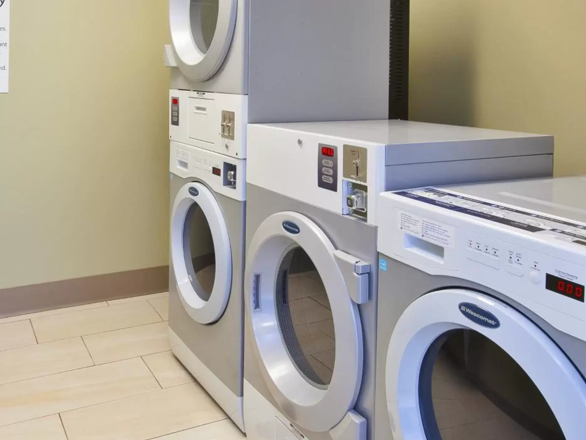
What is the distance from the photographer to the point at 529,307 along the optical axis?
3.59ft

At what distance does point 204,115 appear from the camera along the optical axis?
238 centimetres

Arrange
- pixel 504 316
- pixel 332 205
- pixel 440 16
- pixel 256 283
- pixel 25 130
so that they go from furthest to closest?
pixel 25 130 → pixel 440 16 → pixel 256 283 → pixel 332 205 → pixel 504 316

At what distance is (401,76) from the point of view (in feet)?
8.56

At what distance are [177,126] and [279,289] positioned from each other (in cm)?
94

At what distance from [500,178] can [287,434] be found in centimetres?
97

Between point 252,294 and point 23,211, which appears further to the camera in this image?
point 23,211

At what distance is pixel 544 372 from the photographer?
1052 millimetres

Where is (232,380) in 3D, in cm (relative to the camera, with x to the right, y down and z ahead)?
(-21, 55, 231)

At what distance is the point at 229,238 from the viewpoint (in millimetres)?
2263

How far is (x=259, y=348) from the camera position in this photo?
2065 mm

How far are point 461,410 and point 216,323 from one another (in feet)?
4.12

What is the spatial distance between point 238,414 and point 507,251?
1.44m

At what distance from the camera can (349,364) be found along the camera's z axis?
161cm

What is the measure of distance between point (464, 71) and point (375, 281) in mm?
1485

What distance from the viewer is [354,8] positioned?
2.25 meters

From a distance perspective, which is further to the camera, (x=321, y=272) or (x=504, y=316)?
(x=321, y=272)

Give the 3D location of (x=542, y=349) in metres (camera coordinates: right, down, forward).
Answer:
(0.39, 0.20, 1.05)

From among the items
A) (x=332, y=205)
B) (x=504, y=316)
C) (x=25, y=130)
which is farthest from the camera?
(x=25, y=130)

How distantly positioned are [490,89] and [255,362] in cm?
139

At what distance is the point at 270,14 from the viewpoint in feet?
6.92

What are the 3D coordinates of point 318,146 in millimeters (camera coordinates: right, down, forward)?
(65, -190, 1706)

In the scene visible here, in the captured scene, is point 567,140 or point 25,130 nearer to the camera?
point 567,140
